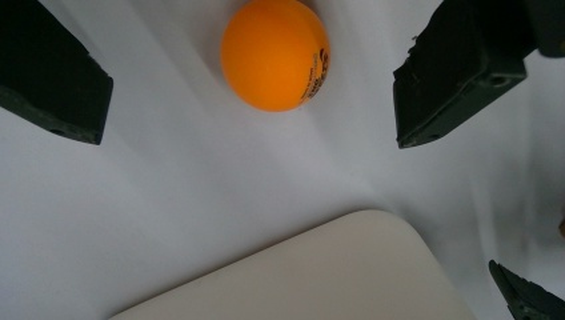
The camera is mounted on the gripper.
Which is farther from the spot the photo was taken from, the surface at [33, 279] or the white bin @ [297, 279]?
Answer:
The surface at [33, 279]
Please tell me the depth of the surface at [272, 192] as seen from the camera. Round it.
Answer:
Approximately 17 centimeters
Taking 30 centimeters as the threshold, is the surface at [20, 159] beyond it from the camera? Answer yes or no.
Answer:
No
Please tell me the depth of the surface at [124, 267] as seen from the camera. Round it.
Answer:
Approximately 19 centimeters
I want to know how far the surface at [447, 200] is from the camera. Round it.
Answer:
Approximately 19 centimeters
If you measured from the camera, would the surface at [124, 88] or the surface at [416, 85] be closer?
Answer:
The surface at [416, 85]
